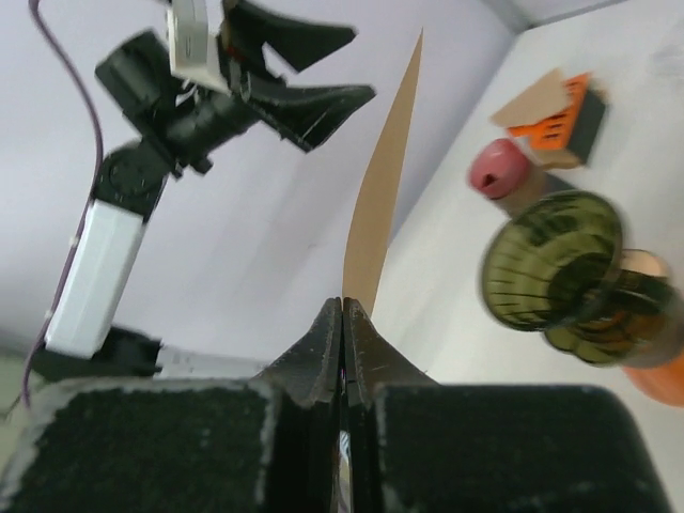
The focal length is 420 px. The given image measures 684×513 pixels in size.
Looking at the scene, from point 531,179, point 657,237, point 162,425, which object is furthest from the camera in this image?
point 531,179

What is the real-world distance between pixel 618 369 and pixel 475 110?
59.9cm

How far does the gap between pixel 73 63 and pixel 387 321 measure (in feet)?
2.188

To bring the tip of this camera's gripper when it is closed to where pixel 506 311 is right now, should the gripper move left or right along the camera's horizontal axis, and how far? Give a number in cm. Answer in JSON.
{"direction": "right", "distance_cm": 11.6}

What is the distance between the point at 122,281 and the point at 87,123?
384 mm

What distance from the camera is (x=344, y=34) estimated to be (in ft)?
1.351

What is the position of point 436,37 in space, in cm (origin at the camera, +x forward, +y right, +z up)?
(82.1, 17.8, 43.8)

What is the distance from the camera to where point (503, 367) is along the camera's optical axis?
1.675ft

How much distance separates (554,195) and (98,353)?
1.622 ft

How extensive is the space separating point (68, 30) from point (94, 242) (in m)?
0.434

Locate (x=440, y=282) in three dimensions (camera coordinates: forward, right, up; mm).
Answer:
(683, 154, -38)

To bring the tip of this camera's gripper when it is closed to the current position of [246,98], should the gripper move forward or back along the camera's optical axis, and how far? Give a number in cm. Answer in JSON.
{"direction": "forward", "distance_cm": 19.4}

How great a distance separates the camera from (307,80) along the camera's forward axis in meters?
0.773

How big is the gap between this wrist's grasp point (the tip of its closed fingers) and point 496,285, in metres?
0.202

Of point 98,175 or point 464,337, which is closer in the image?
point 98,175

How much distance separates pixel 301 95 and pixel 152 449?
37.0 cm

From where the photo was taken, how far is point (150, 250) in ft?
2.561

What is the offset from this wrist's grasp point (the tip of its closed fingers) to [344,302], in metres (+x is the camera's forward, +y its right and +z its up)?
(-0.013, 0.001, 0.003)

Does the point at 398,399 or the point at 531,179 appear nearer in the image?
the point at 398,399

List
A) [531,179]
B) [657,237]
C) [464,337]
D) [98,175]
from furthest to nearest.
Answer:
[464,337], [531,179], [657,237], [98,175]

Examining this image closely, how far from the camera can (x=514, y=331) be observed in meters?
0.522

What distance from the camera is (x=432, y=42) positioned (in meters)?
0.821

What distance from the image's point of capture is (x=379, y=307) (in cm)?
79.9

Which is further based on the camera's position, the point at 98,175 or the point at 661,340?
the point at 98,175

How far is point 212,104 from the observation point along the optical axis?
1.278 ft

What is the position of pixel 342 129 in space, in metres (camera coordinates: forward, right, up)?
(0.819, -0.008, 0.253)

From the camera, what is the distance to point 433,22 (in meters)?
0.810
